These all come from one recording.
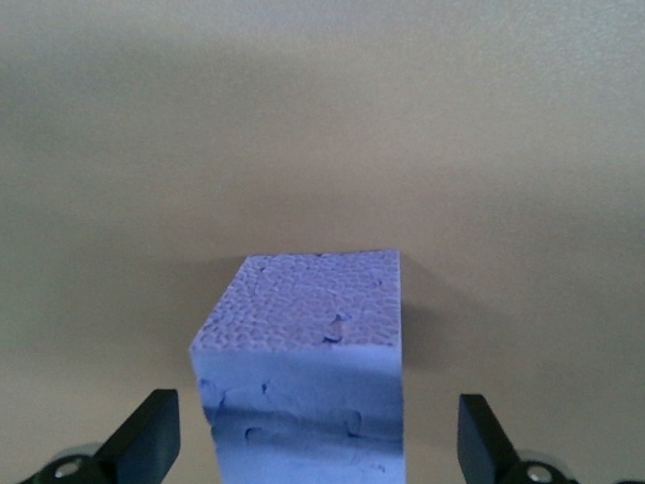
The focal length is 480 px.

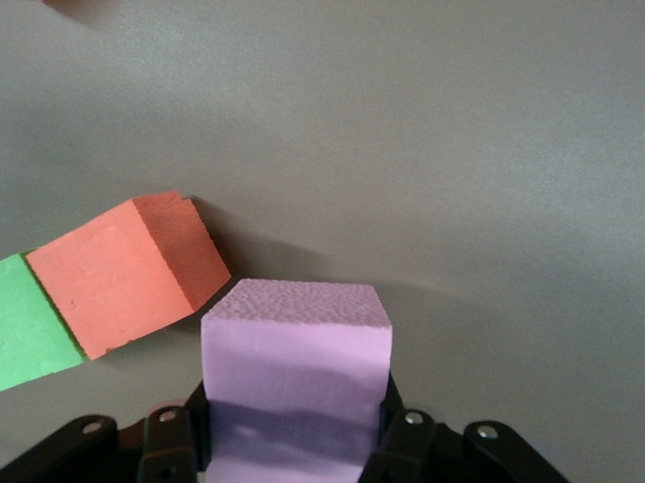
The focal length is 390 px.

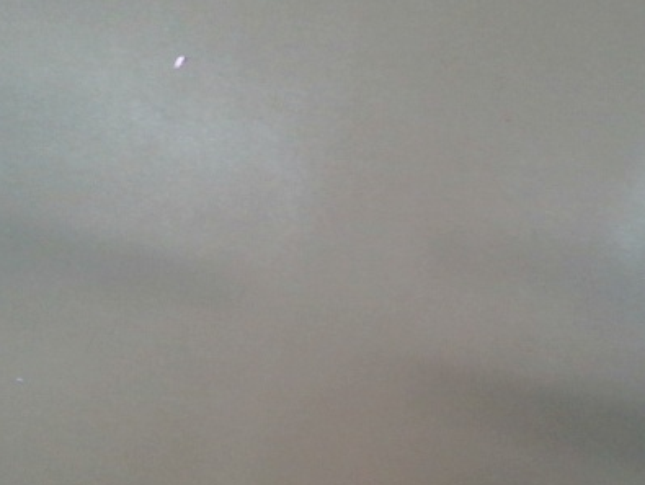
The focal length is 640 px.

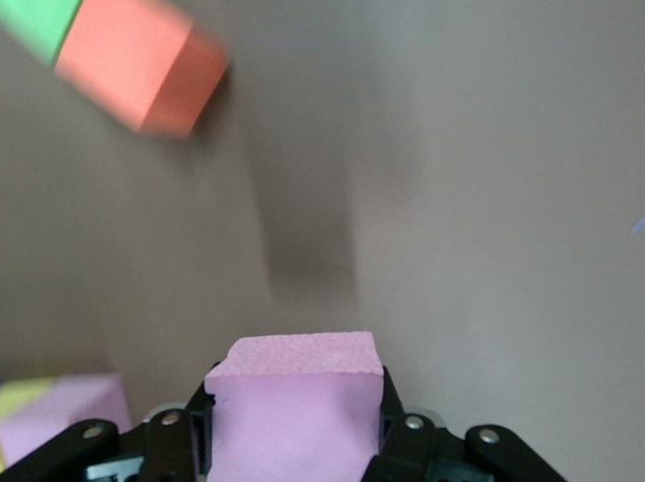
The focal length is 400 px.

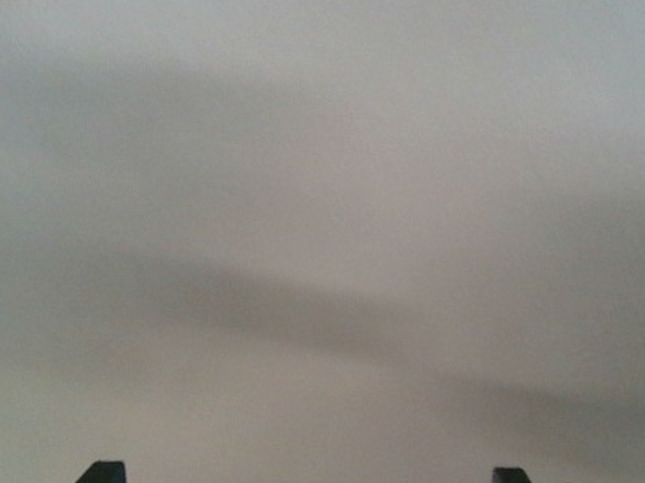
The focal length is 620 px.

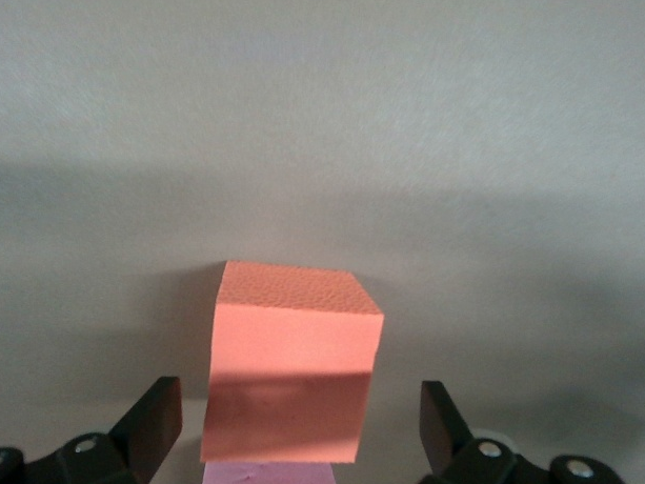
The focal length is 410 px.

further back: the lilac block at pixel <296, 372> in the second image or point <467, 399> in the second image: point <467, 399> in the second image
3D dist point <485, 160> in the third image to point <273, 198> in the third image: 13.7cm
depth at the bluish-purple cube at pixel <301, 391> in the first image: 13.0cm
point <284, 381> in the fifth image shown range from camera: 29.0cm
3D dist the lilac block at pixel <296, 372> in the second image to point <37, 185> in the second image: 21.7cm
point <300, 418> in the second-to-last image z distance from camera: 29.4cm
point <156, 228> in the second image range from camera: 18.1cm
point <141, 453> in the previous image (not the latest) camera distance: 31.8cm
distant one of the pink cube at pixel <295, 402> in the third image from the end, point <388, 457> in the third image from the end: the pink cube at pixel <295, 402> in the third image from the end
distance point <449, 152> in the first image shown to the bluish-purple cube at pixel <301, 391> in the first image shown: 9.1cm
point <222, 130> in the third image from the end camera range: 28.1cm
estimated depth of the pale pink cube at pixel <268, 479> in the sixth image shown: 18.2cm
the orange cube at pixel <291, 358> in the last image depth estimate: 13.8cm
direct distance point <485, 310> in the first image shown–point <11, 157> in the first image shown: 18.8cm
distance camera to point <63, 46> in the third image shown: 42.5cm
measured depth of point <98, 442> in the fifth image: 32.1cm
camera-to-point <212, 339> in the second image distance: 11.6cm
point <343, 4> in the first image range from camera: 14.6cm
